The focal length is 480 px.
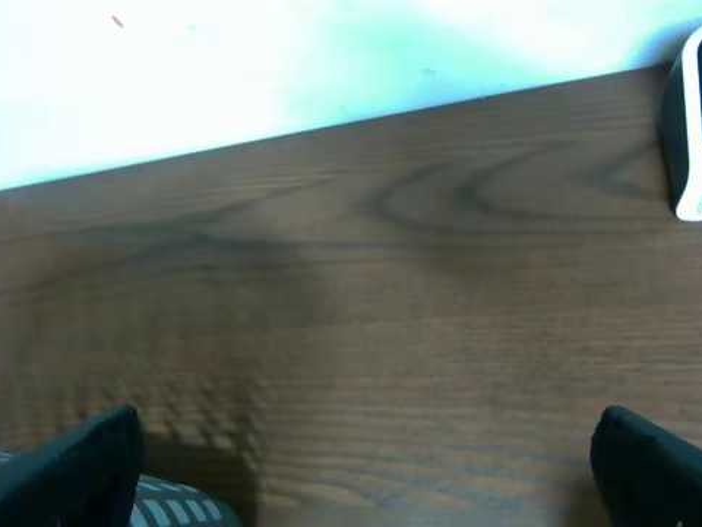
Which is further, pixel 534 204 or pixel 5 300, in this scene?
pixel 5 300

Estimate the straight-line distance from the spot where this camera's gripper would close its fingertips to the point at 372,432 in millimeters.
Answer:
296

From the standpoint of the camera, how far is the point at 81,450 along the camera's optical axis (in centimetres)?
8.1

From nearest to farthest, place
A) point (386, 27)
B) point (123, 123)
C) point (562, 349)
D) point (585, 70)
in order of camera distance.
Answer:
point (562, 349) → point (386, 27) → point (585, 70) → point (123, 123)

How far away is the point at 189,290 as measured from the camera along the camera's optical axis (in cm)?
47.1

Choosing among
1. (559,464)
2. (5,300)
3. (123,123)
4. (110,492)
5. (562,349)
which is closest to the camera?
(110,492)

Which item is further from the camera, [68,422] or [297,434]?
[68,422]

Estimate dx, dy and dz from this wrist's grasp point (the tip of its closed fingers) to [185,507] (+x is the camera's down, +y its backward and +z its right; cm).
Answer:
(13.4, -23.3, -11.6)

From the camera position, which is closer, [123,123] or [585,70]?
[585,70]

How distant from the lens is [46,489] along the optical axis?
7.2cm

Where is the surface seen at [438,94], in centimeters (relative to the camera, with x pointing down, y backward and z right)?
(-16.2, -45.2, 8.4)

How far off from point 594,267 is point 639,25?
0.202m

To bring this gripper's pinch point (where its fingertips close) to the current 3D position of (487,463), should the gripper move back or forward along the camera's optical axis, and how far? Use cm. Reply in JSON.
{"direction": "forward", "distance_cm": 24.8}

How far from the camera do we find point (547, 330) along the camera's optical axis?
36.3 cm

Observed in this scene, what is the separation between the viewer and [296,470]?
0.380m

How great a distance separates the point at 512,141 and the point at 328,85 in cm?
17.7

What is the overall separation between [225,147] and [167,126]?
62 mm

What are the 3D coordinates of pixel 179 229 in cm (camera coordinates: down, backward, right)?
(-3.6, -50.2, -17.9)

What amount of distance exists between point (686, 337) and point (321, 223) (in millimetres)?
311

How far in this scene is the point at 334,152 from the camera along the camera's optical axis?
0.479 m

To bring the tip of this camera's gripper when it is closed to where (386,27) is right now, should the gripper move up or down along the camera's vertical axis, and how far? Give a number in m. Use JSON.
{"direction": "up", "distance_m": 0.225}

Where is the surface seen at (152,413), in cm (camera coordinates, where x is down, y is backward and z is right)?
(13.6, -43.4, -18.0)

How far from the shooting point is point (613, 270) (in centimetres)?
36.5

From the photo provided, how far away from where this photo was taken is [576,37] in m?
0.391

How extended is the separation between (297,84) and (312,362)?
25.3 centimetres

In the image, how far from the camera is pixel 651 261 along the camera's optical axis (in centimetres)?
35.9

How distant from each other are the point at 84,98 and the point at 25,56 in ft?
0.184
